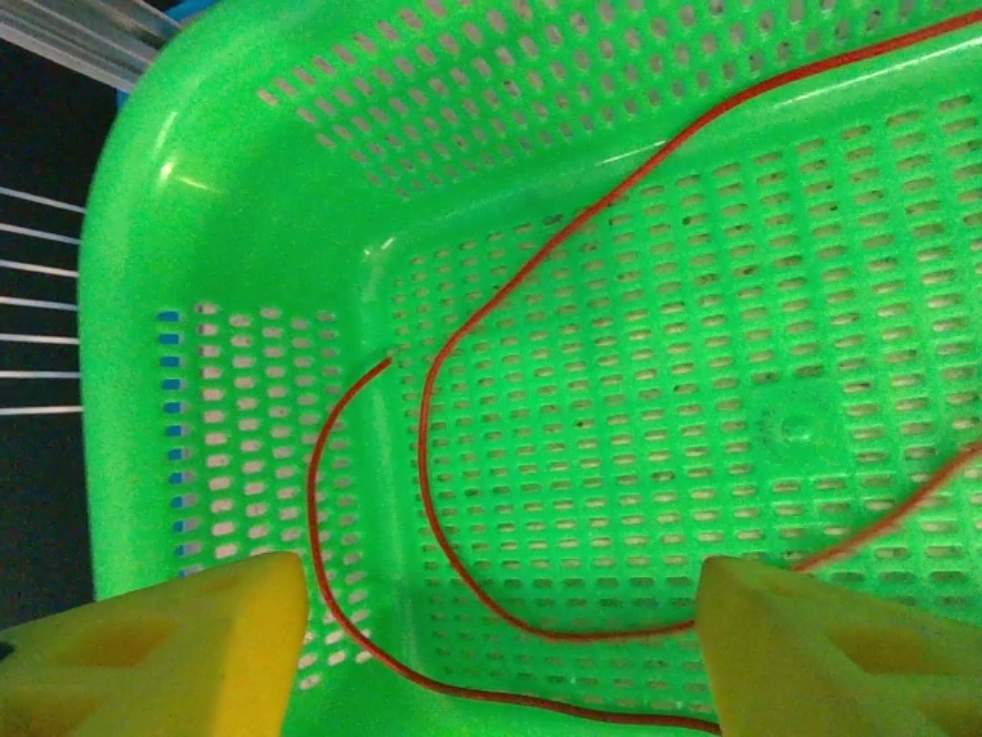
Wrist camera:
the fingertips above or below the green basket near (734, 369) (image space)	Below.
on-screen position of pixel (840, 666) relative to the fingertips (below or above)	Below.
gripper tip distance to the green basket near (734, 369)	0.120 metres.
